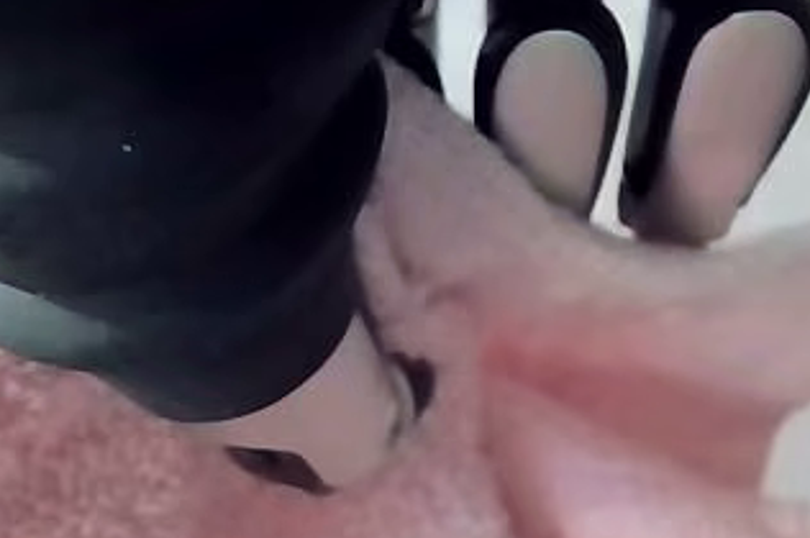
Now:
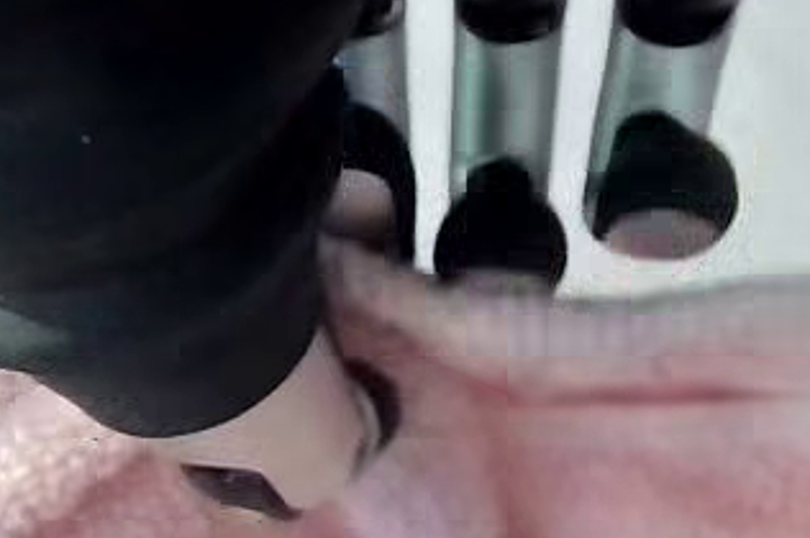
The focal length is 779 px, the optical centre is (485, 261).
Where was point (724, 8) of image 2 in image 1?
on the gripper
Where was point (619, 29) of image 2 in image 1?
on the gripper
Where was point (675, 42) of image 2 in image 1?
on the gripper
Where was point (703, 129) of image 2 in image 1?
moved
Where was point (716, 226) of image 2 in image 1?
moved
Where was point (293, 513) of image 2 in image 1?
on the gripper
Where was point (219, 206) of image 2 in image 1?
on the gripper
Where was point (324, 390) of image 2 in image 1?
on the gripper
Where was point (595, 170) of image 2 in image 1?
on the gripper
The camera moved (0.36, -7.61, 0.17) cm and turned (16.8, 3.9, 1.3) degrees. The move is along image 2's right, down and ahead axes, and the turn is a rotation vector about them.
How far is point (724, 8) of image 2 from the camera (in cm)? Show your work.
Same point in image 1: it moves with the camera, so can't triangulate
Estimated depth: about 11.4 cm
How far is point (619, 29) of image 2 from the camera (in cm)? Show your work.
Same point in image 1: it moves with the camera, so can't triangulate
Estimated depth: about 12.0 cm
